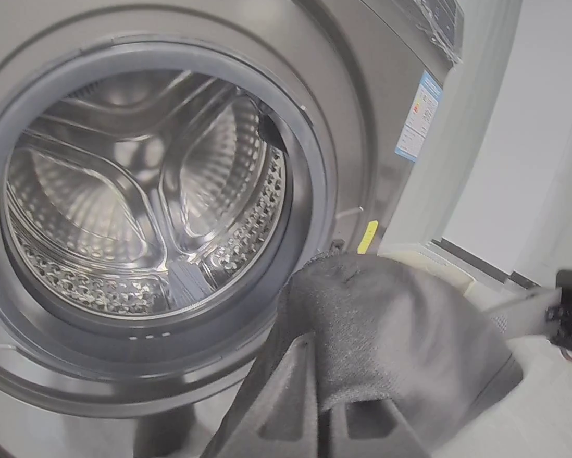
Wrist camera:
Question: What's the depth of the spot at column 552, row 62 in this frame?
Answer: 1.325m

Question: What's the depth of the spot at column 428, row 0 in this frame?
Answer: 0.201m

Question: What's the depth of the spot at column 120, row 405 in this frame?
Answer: 0.260m

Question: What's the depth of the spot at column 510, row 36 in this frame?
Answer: 1.448m

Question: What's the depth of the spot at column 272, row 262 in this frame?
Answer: 0.349m

